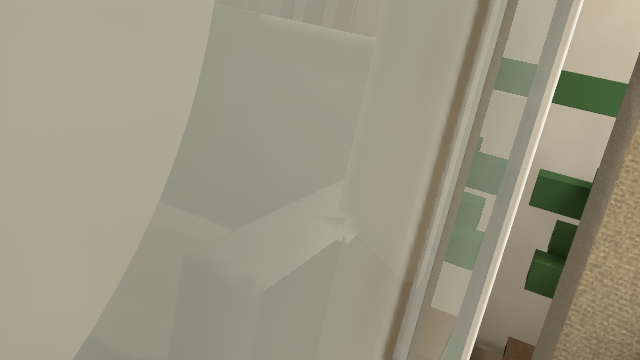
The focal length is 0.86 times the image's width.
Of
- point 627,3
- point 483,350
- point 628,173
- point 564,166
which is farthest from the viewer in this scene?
point 483,350

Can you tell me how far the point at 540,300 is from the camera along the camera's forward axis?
2.034 m

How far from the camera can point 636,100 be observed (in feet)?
2.527

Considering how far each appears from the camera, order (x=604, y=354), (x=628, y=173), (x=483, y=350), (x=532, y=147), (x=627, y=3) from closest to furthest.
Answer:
(x=532, y=147)
(x=628, y=173)
(x=604, y=354)
(x=627, y=3)
(x=483, y=350)

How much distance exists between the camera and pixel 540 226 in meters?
1.991

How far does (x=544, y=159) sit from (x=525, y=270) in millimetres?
413

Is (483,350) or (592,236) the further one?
(483,350)

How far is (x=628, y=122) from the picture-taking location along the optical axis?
0.780 m

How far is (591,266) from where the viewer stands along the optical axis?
74.8 cm

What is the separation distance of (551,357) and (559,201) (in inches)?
25.01

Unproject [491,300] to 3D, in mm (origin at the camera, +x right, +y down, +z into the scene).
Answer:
(647, 454, 2107)

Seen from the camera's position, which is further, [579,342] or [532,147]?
[579,342]

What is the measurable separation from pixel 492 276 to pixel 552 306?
0.632m

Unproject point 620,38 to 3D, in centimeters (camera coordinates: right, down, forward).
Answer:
(96.6, -45.5, 179.5)

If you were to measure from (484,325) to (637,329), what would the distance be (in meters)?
1.456

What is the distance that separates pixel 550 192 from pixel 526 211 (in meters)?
0.686

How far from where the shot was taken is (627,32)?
70.26 inches

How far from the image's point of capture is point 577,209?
52.30 inches

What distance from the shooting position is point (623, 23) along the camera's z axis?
1785mm

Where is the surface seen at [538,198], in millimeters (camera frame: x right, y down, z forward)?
(532, 45, 1360)

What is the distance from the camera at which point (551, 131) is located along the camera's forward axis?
6.311ft

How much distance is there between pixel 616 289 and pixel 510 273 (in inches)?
53.98

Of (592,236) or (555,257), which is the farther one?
(555,257)
